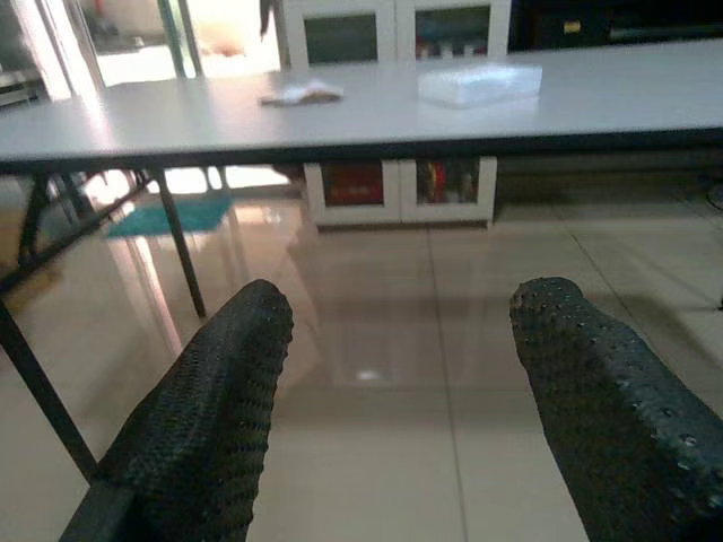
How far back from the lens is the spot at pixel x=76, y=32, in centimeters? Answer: Approximately 150.9 centimeters.
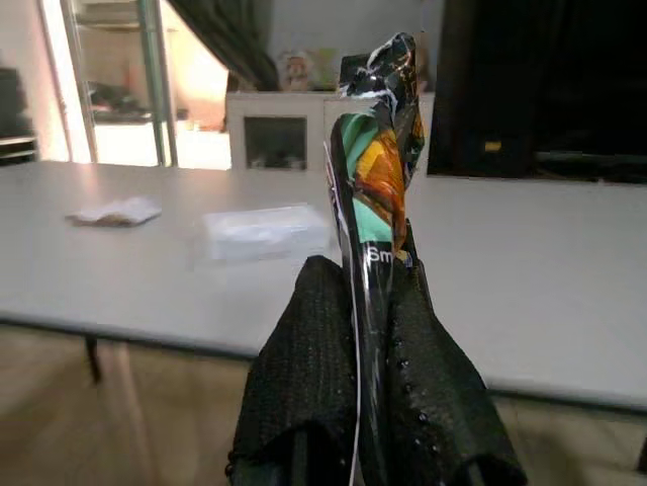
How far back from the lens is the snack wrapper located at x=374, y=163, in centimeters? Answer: Approximately 9.8 centimeters.
